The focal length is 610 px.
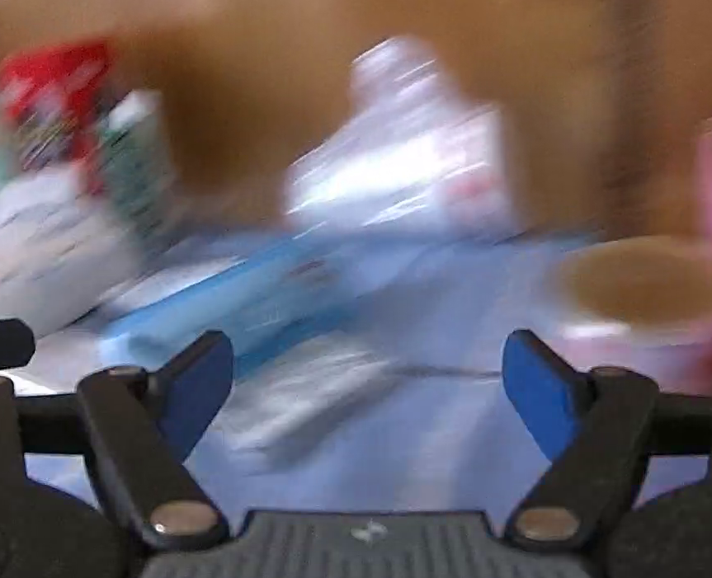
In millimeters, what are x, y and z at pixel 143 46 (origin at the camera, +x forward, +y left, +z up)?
(550, 213, 234)

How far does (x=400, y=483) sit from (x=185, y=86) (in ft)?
1.502

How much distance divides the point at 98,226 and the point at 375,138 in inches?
8.40

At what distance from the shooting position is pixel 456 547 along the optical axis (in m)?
0.057

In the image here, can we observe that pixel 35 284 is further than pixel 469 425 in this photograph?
Yes

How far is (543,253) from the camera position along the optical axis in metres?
0.391

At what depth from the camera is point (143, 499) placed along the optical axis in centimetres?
6.4

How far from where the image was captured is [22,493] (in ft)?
0.195

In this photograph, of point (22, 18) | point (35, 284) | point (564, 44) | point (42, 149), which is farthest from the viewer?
point (22, 18)

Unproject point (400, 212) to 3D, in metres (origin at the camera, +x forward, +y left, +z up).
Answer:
(0.416, -0.030, 0.052)

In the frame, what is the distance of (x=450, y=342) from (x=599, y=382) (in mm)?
224

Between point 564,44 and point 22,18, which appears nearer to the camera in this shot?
point 564,44

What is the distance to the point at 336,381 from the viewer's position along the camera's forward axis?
0.967ft

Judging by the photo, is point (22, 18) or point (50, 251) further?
point (22, 18)

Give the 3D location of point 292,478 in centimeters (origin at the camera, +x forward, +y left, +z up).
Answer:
(24.4, 2.6, -7.8)

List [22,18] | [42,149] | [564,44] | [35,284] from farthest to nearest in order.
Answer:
[22,18] > [42,149] > [564,44] > [35,284]

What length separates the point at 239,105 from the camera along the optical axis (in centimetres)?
54.4

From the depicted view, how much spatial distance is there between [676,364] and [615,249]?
7.3 centimetres

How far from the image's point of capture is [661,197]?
0.391 m

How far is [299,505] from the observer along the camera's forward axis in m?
0.230

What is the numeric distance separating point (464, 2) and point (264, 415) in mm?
339

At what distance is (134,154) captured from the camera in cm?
47.5

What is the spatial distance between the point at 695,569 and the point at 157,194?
1.657ft
